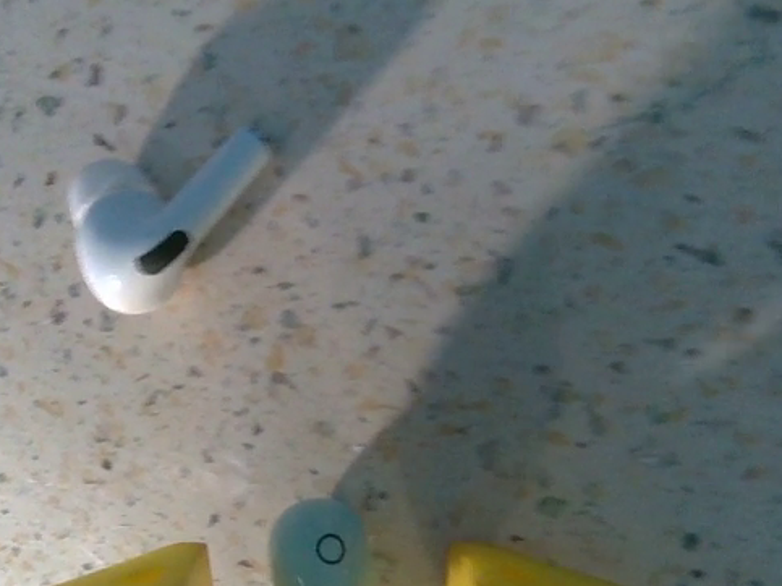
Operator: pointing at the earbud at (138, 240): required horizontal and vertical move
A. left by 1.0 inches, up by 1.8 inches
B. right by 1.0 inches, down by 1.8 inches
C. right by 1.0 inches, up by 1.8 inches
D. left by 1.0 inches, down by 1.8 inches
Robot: A. left by 1.0 inches, up by 1.8 inches
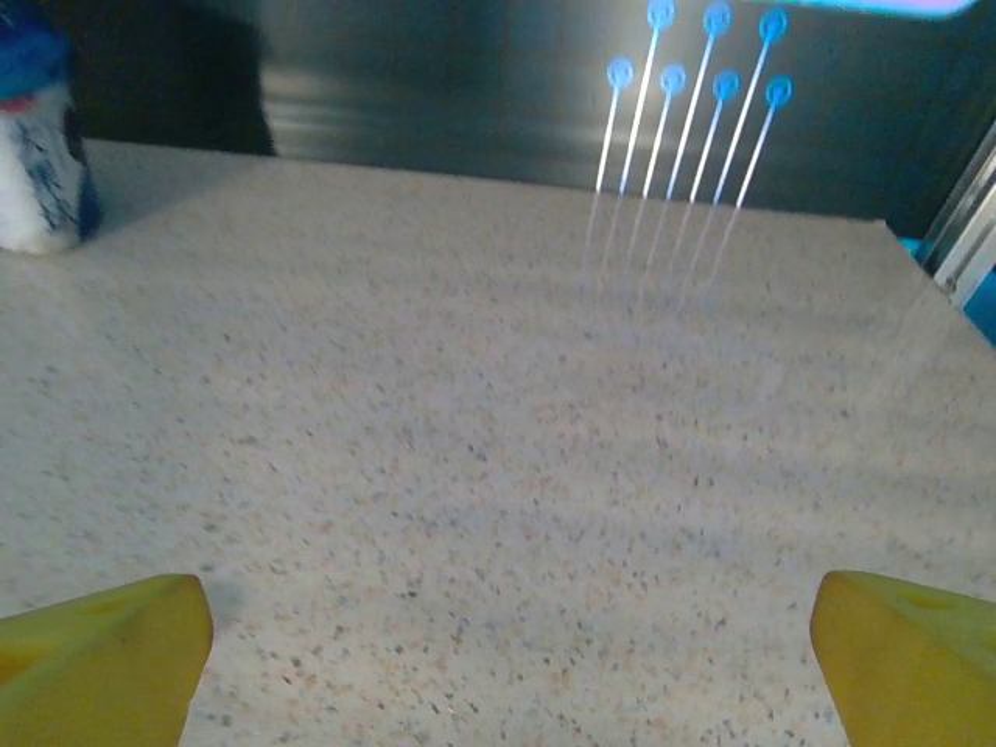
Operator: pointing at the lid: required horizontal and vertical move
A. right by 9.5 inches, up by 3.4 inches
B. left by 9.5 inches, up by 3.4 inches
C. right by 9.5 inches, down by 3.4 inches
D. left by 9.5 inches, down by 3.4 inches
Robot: B. left by 9.5 inches, up by 3.4 inches
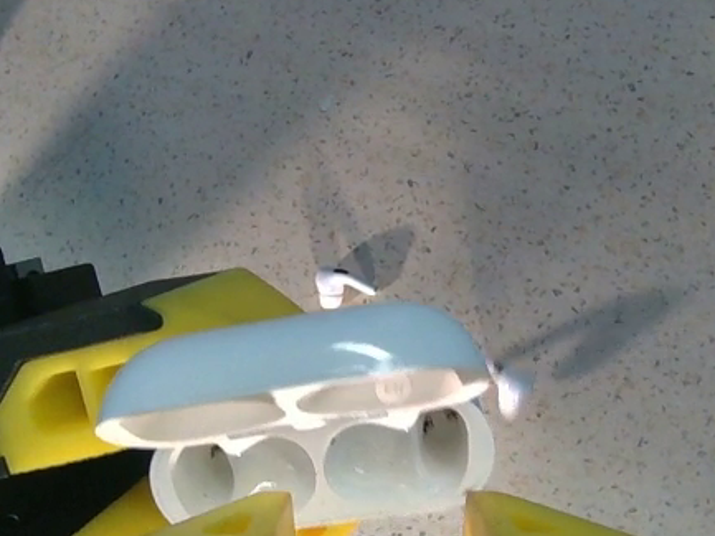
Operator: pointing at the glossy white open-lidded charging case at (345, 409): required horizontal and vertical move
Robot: Left by 0.2 inches, up by 0.4 inches
